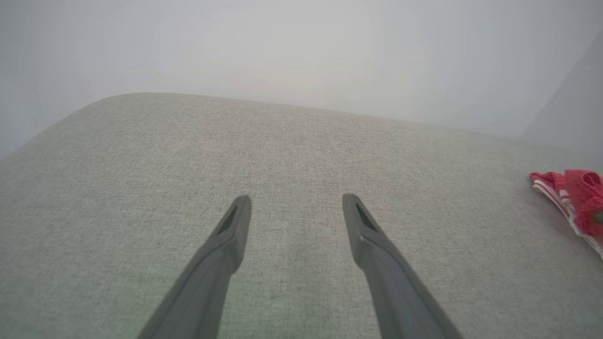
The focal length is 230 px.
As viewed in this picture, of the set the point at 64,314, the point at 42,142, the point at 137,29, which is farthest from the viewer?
the point at 137,29

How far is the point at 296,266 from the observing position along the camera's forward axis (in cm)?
15.8

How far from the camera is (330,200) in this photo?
206 mm

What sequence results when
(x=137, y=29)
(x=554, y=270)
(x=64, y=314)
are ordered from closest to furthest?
(x=64, y=314), (x=554, y=270), (x=137, y=29)

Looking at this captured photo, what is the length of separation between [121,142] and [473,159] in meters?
0.42

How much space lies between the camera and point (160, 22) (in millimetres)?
476

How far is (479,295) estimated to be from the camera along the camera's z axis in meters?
0.15

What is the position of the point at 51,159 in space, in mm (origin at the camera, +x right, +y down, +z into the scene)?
(-256, -1, 228)

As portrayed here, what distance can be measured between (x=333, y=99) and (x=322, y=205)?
43.4 centimetres

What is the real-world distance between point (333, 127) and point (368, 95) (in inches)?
12.14

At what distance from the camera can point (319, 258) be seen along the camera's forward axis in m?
0.16

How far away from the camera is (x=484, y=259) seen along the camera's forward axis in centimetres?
17.5

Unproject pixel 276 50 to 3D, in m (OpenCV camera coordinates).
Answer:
(-0.052, -0.248, 0.515)

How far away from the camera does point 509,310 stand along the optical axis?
0.15 metres

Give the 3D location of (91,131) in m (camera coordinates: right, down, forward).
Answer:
(-0.251, -0.035, 0.271)

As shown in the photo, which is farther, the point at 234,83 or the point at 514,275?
the point at 234,83

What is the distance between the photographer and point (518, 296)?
15.5cm

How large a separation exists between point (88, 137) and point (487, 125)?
85.7 cm

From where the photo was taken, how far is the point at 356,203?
9.7 centimetres

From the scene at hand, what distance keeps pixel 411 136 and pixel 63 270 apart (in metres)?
0.38

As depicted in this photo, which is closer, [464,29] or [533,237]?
[533,237]

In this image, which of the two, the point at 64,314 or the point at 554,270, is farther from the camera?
the point at 554,270
